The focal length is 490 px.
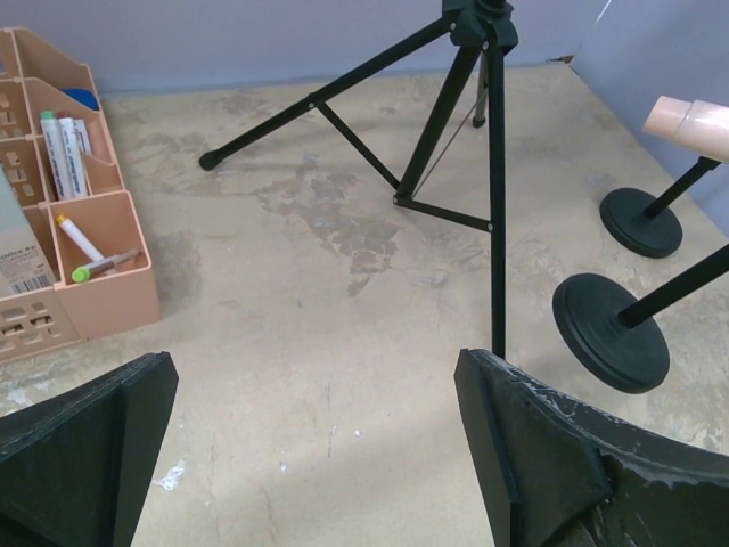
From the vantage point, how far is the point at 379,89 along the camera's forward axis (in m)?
0.716

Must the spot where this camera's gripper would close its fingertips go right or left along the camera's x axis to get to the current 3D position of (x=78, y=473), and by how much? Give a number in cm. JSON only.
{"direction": "left", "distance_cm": 4.2}

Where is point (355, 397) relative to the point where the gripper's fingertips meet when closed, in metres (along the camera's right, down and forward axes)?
(0.006, 0.087, 0.301)

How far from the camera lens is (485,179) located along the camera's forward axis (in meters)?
0.659

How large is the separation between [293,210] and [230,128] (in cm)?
14.6

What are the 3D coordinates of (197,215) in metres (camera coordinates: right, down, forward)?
(-0.179, -0.062, 0.516)

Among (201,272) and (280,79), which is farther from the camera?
(280,79)

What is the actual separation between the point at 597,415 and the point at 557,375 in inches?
17.85

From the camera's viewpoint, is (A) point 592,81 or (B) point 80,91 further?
(A) point 592,81

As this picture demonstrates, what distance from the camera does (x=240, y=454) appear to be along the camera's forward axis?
397 millimetres

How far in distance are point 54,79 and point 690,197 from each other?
2.864 feet

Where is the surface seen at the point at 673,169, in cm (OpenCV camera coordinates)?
(48.6, -16.4, 78.8)

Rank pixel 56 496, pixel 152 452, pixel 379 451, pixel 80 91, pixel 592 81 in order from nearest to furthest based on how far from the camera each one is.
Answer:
pixel 56 496 < pixel 152 452 < pixel 379 451 < pixel 80 91 < pixel 592 81

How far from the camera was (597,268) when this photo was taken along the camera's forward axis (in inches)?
24.33

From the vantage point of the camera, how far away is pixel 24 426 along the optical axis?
84 millimetres

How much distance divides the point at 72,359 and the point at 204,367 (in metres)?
0.110

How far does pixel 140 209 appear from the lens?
504mm

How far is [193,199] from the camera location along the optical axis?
526 mm

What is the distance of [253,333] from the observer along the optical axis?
45.8cm

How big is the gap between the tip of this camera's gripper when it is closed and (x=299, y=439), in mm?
294

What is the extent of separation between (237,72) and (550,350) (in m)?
0.529

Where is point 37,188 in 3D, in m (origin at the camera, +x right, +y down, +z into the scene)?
(-0.303, -0.079, 0.436)

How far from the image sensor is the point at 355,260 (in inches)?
21.05

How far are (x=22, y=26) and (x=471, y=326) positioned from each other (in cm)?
55.6

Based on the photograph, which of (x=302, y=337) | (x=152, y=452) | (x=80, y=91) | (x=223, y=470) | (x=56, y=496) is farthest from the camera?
(x=80, y=91)

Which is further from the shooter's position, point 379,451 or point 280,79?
point 280,79

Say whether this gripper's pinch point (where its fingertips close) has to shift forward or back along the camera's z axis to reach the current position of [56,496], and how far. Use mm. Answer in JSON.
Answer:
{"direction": "back", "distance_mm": 61}
